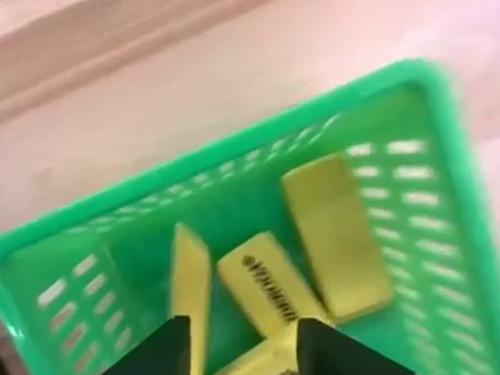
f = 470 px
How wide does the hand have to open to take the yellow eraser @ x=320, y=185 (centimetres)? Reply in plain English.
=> A grasp on the yellow eraser @ x=320, y=185 requires a jaw opening of about 2.2 cm.
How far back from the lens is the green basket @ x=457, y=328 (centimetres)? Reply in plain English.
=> The green basket @ x=457, y=328 sits 13.9 cm from the camera.
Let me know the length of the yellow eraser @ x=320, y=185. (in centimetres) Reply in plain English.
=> At its longest, the yellow eraser @ x=320, y=185 measures roughly 5.5 cm.
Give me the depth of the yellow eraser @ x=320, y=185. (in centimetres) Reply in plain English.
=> Measured from the camera, the yellow eraser @ x=320, y=185 is 15.3 cm away.
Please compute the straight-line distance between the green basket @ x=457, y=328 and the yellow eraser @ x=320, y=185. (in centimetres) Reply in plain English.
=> Going straight from the green basket @ x=457, y=328 to the yellow eraser @ x=320, y=185 covers 6.1 cm.
